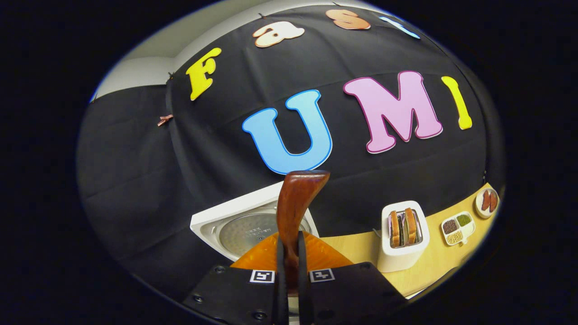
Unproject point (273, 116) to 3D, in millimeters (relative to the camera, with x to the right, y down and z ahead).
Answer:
(-56, -207, 508)

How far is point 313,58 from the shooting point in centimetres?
39.8

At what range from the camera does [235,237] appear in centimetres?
24.6

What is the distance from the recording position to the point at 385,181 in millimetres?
452

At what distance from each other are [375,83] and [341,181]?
0.43 meters

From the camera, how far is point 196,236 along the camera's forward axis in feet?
2.28

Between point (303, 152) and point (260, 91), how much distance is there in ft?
1.10

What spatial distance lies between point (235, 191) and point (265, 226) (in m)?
0.43

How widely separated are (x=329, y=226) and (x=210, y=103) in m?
0.83

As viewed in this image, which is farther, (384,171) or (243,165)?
(243,165)

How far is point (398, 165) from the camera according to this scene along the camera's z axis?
421mm

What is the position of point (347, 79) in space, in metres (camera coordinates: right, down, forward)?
(0.206, -0.342, 0.391)

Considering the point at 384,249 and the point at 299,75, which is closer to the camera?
the point at 384,249

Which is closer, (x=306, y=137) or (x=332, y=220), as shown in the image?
(x=306, y=137)

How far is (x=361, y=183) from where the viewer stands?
0.49m

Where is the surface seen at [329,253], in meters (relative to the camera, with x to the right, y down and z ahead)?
(0.030, 0.073, 0.085)

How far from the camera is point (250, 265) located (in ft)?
0.23

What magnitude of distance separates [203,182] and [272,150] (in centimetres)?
39.7

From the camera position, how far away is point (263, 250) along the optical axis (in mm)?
94

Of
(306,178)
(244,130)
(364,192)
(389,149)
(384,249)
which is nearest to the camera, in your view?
(306,178)

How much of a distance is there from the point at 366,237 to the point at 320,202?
0.26 metres

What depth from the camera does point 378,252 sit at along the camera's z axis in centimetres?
33.4

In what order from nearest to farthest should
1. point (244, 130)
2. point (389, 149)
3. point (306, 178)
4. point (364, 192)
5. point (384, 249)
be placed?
point (306, 178) → point (384, 249) → point (389, 149) → point (364, 192) → point (244, 130)
